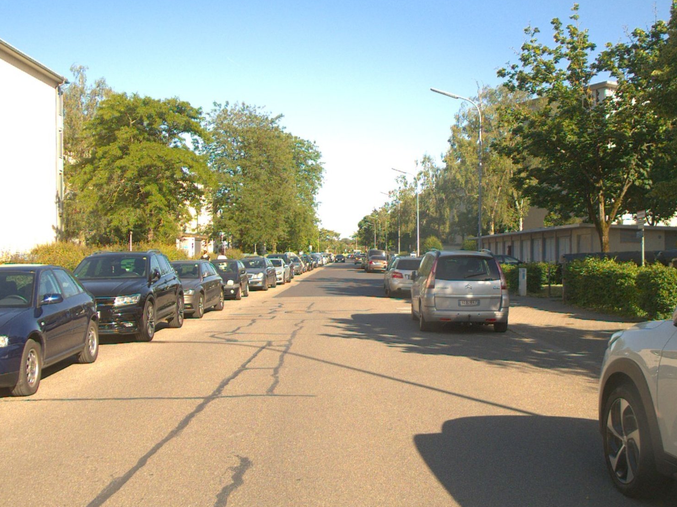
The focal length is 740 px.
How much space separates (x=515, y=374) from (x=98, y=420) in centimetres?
525

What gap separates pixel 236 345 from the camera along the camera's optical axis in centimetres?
1256

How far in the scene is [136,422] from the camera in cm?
675

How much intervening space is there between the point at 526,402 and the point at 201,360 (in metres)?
4.97

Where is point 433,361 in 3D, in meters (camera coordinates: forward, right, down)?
(10.69, 1.37, 1.48)

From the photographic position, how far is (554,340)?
1340 cm

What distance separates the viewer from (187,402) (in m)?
7.58

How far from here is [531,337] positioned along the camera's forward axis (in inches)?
558

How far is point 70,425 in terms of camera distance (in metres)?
6.74

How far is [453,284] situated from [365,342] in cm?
264

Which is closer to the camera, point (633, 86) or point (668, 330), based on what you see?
point (668, 330)

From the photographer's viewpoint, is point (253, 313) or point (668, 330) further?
point (253, 313)

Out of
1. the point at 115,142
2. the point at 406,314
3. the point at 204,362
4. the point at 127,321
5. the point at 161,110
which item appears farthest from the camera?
the point at 115,142

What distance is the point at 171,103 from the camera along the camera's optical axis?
4326cm

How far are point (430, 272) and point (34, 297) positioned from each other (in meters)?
8.40

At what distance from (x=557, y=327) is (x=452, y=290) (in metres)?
2.43

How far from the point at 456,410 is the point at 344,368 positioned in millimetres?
2750

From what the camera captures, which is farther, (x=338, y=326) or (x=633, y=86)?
(x=633, y=86)

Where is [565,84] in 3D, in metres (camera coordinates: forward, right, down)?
(31.10, 9.48, -6.76)

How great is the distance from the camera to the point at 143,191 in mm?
42435

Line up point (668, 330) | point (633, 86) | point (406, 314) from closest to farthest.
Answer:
point (668, 330) → point (406, 314) → point (633, 86)

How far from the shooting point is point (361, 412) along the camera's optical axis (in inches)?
281

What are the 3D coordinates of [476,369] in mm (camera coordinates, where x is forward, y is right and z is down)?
(9932, 1841, 1480)
